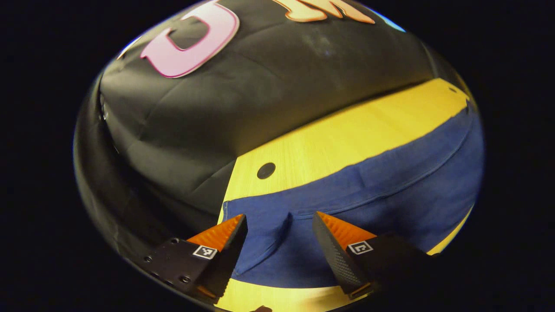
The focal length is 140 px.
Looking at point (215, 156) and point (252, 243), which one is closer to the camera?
point (252, 243)

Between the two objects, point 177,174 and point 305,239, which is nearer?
point 305,239

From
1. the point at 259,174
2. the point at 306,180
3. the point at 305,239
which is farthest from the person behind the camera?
the point at 259,174

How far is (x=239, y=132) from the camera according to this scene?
14.62 inches

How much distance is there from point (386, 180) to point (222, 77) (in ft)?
1.23

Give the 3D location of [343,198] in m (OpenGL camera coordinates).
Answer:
(0.098, -0.066, -0.180)

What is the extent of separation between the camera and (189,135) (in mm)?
348

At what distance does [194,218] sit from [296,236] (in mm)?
563

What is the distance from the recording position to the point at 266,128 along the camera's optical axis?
370mm

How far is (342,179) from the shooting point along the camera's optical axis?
20.4 centimetres

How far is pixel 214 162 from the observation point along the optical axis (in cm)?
44.5

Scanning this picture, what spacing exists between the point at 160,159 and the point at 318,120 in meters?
0.56

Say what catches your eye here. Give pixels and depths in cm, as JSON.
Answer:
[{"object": "wooden table", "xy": [347, 134], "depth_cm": 27.9}, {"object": "legs", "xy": [269, 234], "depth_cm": 19.5}]

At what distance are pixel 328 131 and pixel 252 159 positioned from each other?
0.23m

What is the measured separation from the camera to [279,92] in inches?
11.04

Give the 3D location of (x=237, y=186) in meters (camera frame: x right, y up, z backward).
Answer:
(-0.103, -0.084, -0.346)

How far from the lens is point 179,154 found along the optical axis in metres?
0.38

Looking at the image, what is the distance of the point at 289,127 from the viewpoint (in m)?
0.37
